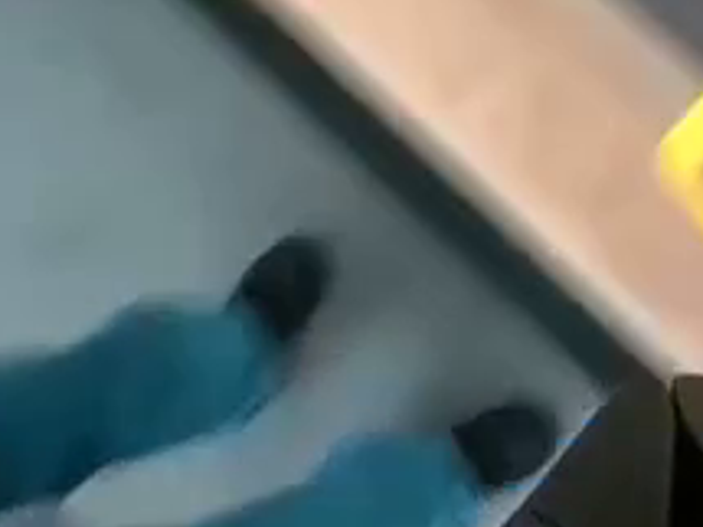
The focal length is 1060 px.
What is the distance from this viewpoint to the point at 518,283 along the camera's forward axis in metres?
0.29

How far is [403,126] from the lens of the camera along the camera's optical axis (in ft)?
1.00

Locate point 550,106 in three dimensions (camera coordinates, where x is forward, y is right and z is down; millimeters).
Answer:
(281, 54, -42)

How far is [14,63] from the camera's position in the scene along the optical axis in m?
1.33

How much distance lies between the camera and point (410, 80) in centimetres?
30.0

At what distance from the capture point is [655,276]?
27.7 centimetres

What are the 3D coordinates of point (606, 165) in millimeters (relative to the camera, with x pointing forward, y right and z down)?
(277, 68, -26)

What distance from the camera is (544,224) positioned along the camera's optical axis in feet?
0.95

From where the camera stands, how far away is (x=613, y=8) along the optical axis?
26.7 cm

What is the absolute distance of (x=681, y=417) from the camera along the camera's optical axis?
9.0 cm

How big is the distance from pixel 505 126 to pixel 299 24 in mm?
68

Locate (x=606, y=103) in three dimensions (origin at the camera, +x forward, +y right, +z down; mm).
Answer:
(273, 67, -42)

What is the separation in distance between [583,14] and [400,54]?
0.05 metres

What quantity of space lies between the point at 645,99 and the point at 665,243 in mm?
38

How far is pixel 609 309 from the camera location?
0.934 feet
